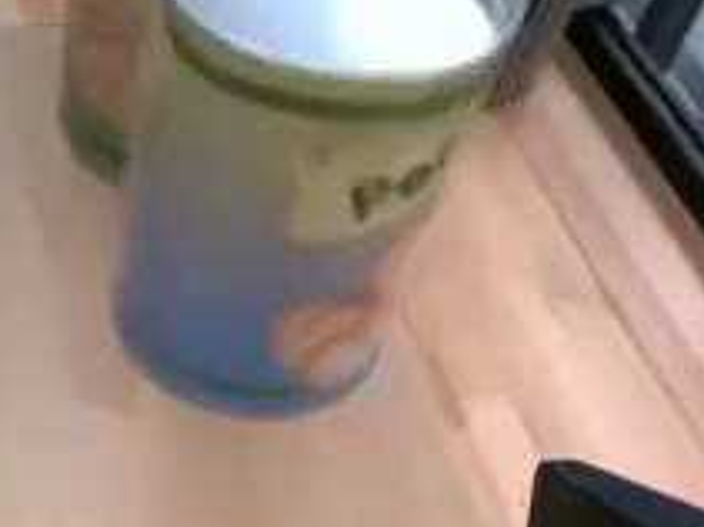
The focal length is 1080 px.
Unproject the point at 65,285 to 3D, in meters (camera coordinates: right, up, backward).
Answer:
(-0.071, -0.005, -0.260)

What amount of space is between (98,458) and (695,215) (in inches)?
15.80

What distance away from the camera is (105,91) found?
272 millimetres

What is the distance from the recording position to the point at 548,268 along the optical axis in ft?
1.70

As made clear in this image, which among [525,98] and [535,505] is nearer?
[535,505]

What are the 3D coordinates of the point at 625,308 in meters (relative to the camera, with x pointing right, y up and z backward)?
(0.116, -0.021, -0.511)

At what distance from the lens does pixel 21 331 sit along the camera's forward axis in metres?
0.25

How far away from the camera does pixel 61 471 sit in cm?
22.6

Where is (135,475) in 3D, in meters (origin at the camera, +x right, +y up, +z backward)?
(-0.047, -0.046, -0.230)

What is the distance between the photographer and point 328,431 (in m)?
0.25

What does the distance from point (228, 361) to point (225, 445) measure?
0.063 feet

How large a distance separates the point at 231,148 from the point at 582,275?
0.34 meters

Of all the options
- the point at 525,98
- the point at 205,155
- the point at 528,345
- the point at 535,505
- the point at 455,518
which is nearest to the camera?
the point at 535,505

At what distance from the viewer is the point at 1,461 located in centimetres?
22.3

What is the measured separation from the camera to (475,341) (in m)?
0.48

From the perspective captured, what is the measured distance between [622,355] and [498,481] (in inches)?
3.70

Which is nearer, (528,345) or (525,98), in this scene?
(528,345)

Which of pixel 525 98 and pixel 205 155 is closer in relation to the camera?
pixel 205 155

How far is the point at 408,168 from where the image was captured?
20.6 cm

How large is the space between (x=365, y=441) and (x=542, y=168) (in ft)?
1.11

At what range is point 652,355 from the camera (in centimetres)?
49.5

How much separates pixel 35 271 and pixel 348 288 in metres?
0.09

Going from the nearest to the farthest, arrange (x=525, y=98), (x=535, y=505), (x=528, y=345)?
1. (x=535, y=505)
2. (x=528, y=345)
3. (x=525, y=98)
